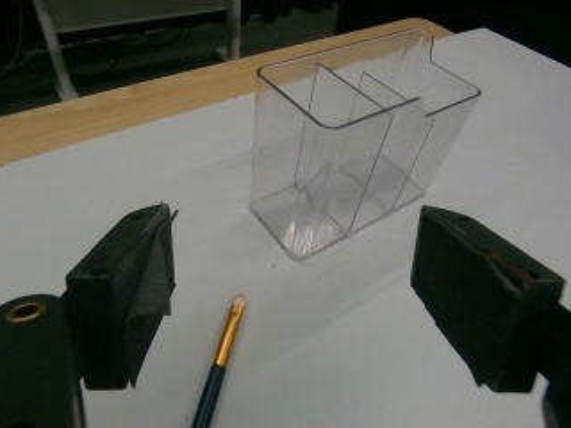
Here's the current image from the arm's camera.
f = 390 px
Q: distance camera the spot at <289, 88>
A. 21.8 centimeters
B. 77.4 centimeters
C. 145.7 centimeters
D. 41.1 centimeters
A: A
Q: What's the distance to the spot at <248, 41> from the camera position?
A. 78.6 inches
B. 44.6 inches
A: A
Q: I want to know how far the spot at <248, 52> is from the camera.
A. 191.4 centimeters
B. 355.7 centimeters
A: A
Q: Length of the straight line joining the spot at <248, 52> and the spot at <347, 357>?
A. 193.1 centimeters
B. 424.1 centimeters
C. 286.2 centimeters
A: A
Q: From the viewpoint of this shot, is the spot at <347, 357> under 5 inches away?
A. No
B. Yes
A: A
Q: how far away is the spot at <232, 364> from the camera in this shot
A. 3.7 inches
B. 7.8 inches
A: B
